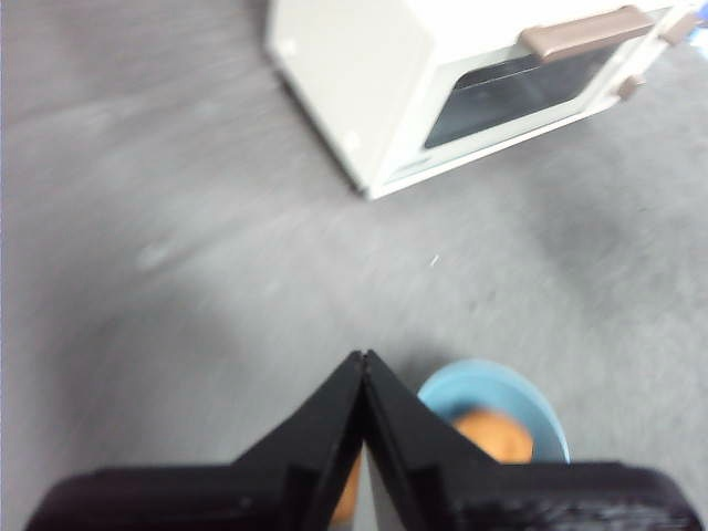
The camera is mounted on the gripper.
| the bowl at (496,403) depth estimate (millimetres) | 390 |
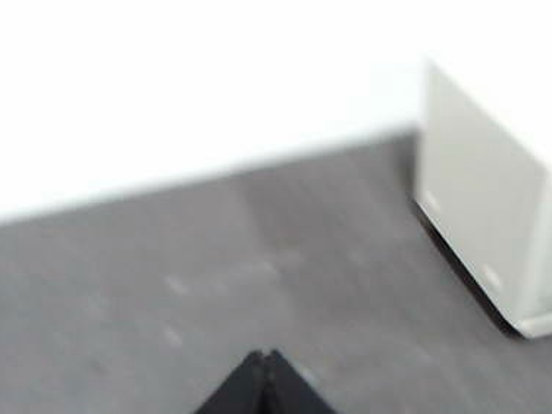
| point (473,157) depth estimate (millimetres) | 594 |
